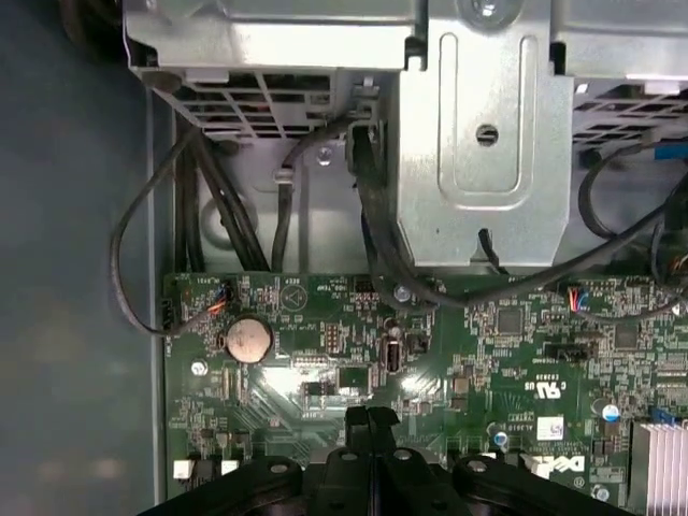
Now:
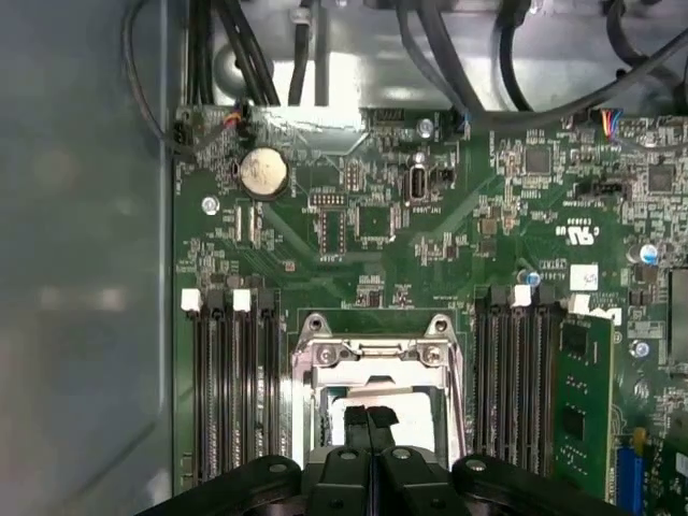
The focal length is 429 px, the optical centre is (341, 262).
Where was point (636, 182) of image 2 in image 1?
[603, 339]
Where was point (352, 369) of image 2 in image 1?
out of view
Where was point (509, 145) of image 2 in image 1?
[482, 307]
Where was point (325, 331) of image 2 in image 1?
hidden
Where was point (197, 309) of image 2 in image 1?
[188, 475]
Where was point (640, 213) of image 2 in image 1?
[605, 368]
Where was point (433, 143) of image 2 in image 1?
[410, 306]
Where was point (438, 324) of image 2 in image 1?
hidden
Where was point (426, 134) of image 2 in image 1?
[403, 299]
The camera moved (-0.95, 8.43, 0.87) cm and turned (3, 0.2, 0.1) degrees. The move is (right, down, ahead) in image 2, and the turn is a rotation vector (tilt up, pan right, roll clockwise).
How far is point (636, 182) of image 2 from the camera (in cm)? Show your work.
Match in image 1: (603, 339)
Lens distortion: small
Corrected for the turn = (603, 339) rotated by (-3, -0.2, -0.1) degrees = (604, 362)
Disparity in y = 362 - 182 = 180 px
Pixels from centre = 362 - 262 = 100 px
Depth = (focal length * move down - pixels from centre * move ahead) / disparity = (429 * 8.43 - 100 * 0.87) / 180 = (3616.47 - 87) / 180 = 3529.47 / 180 = 19.6 cm
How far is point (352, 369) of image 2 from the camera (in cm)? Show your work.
Match in image 1: out of view, so can't triangulate
Depth by eye: about 18.3 cm
